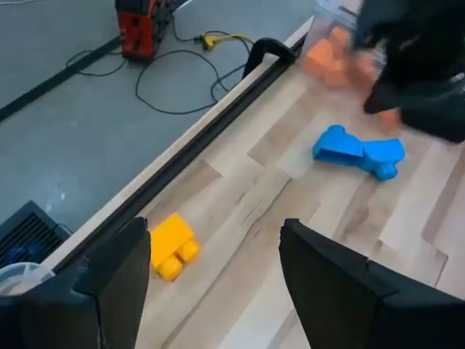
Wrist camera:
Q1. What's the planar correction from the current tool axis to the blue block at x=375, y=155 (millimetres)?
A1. right by 267 mm; down by 72 mm

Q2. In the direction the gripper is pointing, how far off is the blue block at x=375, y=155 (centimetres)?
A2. approx. 35.0 cm

